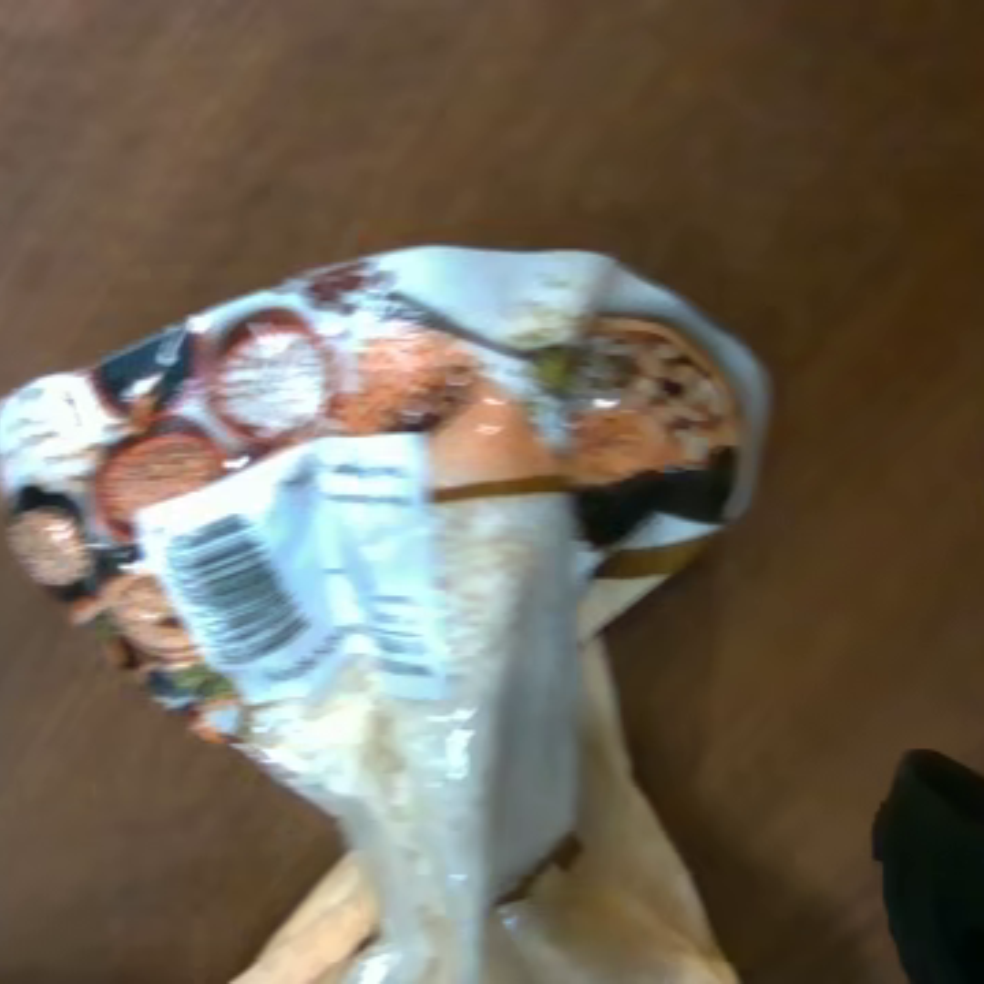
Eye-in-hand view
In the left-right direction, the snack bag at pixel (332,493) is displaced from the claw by 1.6 centimetres to the left.
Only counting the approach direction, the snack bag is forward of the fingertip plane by 4.6 centimetres.
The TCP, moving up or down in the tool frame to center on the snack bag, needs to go 1.5 centimetres up.
